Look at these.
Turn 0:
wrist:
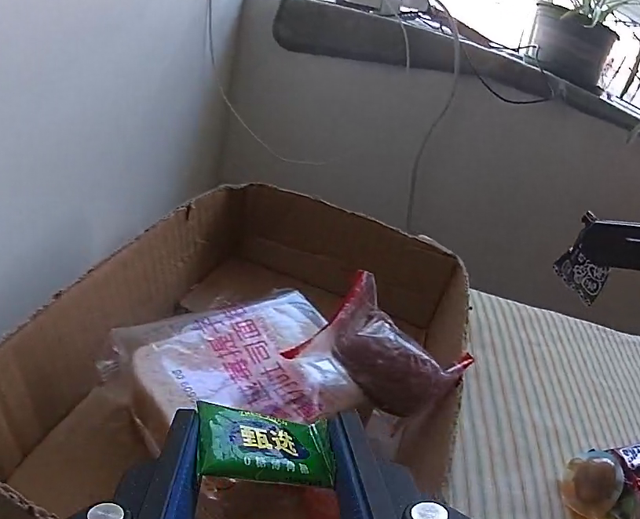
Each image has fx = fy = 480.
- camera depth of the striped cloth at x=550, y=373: 32.8cm
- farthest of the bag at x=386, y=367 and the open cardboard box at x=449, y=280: the open cardboard box
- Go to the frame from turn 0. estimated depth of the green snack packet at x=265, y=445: 10.9cm
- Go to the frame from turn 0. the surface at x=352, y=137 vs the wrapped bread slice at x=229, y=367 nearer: the wrapped bread slice at x=229, y=367
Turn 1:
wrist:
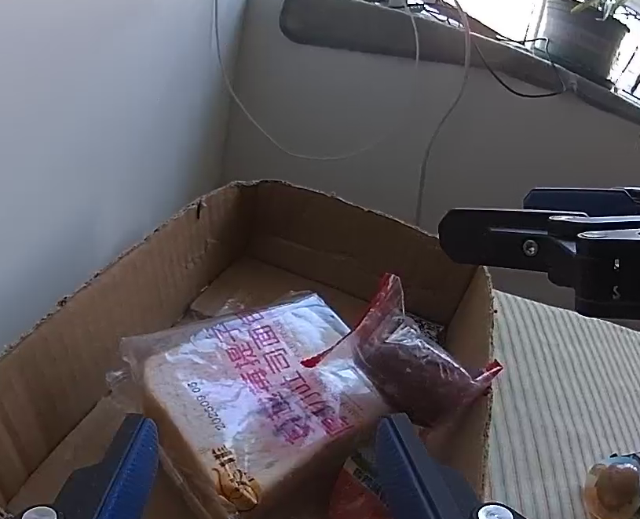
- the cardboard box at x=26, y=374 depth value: 15.4cm
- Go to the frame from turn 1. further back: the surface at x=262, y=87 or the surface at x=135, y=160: the surface at x=262, y=87
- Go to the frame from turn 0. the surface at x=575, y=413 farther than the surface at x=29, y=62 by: 11.1cm
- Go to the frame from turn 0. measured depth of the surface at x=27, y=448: 17.2cm
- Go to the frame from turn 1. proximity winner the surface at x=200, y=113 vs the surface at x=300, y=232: the surface at x=300, y=232
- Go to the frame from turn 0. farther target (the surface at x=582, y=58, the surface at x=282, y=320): the surface at x=582, y=58
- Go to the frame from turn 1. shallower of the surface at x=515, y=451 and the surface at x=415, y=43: the surface at x=515, y=451
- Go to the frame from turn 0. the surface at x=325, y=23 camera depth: 61.1cm
